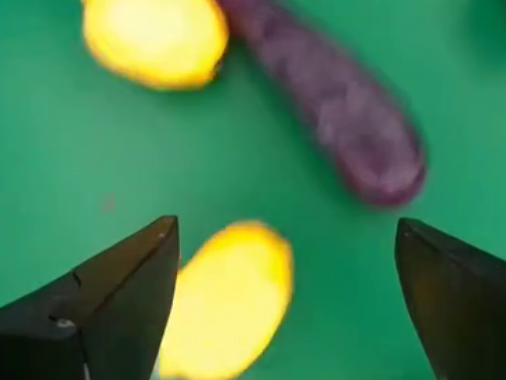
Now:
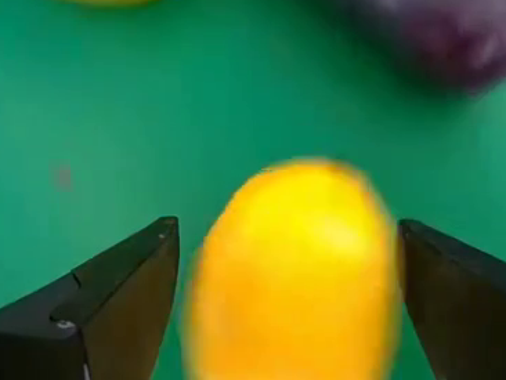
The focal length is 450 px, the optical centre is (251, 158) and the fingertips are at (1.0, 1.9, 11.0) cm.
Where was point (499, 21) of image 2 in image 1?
[403, 171]
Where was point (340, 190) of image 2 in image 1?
[275, 262]
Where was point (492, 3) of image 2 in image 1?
[400, 160]
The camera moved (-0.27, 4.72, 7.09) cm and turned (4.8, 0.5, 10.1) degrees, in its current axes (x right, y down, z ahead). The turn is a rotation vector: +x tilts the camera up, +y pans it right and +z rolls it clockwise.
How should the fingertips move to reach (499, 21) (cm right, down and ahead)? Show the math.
Same point in image 1: (403, 171)
Lens distortion: small
With the camera's turn undone = (403, 171) rotated by (-4.8, -0.5, -10.1) degrees = (402, 182)
Shift in y = 182 − 21 = 161 px
Pixels from centre = 182 − 158 = 24 px
Depth = (focal length × move down − pixels from centre × move ahead) ÷ shift = (450 × 4.72 − 24 × 7.09) ÷ 161 = (2124 − 170.16) ÷ 161 = 1953.84 ÷ 161 = 12.1 cm
Right of the camera = (x − centre x) × depth ÷ focal length = (499 − 251) × 12.1 ÷ 450 = 6.7 cm
Down from the camera = (y − centre y) × depth ÷ focal length = (21 − 158) × 12.1 ÷ 450 = -3.7 cm
Offset = (right, down, depth) − fingertips = (6.7, -3.7, 12.1) − (1.0, 1.9, 11.0) = (5.7, -5.6, 1.1) cm
Between the fingers? no
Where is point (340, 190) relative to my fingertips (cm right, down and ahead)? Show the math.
Same point in image 1: (275, 262)
Lens distortion: small
With the camera's turn undone = (275, 262) rotated by (-4.8, -0.5, -10.1) degrees = (293, 297)
Shift in y = 297 − 190 = 107 px
Pixels from centre = 297 − 158 = 139 px
Depth = (focal length × move down − pixels from centre × move ahead) ÷ shift = (450 × 4.72 − 139 × 7.09) ÷ 107 = (2124 − 985.51) ÷ 107 = 1138.49 ÷ 107 = 10.6 cm
Right of the camera = (x − centre x) × depth ÷ focal length = (340 − 251) × 10.6 ÷ 450 = 2.1 cm
Down from the camera = (y − centre y) × depth ÷ focal length = (190 − 158) × 10.6 ÷ 450 = 0.8 cm
Offset = (right, down, depth) − fingertips = (2.1, 0.8, 10.6) − (1.0, 1.9, 11.0) = (1.1, -1.1, -0.4) cm
Between the fingers? maybe
